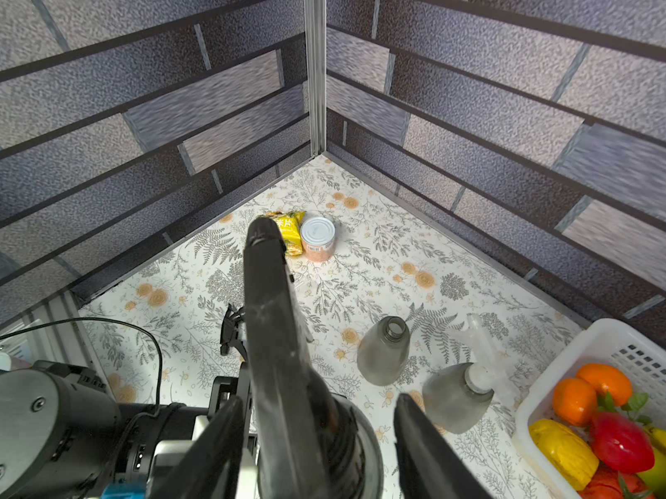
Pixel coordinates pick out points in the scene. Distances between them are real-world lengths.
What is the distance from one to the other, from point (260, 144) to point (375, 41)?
349mm

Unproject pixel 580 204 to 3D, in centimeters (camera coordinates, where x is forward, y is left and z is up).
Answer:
(50.6, -42.1, 7.2)

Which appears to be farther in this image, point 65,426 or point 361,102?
point 361,102

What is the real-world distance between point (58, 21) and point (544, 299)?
928mm

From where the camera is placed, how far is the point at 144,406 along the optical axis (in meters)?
0.202

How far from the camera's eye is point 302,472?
6.6 centimetres

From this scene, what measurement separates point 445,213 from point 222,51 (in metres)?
0.594

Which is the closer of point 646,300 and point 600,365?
point 600,365

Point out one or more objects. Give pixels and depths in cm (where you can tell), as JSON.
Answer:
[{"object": "white nozzle", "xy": [483, 371], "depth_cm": 33.6}, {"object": "black spray nozzle", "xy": [271, 311]}, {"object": "open-necked bottle", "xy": [383, 354], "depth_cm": 40.5}]

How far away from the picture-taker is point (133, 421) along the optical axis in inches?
7.33

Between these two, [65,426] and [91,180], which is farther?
[91,180]

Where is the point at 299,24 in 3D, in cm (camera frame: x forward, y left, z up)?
(64.2, 7.9, 48.3)

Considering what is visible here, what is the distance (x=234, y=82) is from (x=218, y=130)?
10.1 cm

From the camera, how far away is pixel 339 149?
0.853 metres

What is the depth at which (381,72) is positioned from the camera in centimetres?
62.4

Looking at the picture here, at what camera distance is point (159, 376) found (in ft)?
1.332

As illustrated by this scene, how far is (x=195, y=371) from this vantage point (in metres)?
0.487

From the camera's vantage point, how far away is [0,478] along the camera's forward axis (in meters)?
0.116
